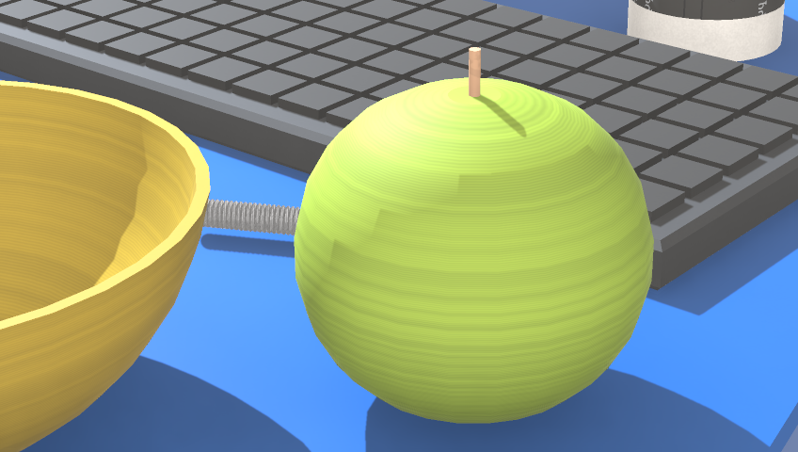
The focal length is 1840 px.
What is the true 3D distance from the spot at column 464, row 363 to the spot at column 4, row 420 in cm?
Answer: 9.2
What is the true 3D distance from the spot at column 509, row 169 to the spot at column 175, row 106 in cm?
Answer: 21.2
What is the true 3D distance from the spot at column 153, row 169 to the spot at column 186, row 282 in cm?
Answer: 5.0
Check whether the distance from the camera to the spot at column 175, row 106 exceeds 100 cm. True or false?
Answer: False
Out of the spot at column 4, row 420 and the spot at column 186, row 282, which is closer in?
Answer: spot at column 4, row 420
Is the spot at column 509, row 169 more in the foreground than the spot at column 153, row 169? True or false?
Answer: True
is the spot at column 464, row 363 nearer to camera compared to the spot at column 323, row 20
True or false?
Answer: True
